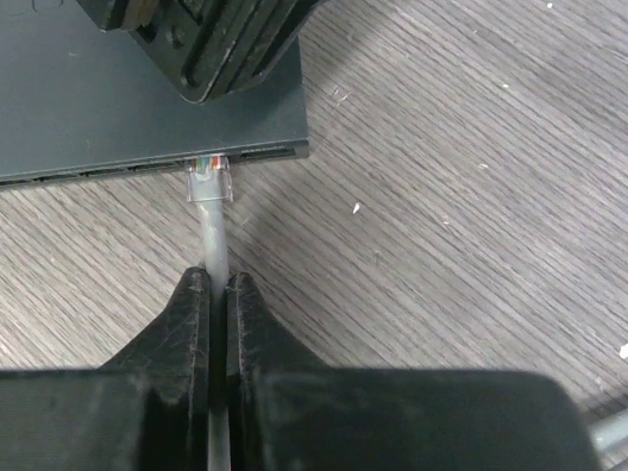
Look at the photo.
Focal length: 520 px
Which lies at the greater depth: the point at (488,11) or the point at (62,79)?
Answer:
The point at (488,11).
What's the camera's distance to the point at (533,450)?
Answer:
34 millimetres.
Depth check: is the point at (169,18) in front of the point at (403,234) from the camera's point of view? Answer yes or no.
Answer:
Yes.
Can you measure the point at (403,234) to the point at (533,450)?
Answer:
118 millimetres.
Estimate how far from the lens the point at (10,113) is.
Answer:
132 millimetres.
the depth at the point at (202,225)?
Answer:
137 millimetres.
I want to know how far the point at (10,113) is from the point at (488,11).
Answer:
139 millimetres.
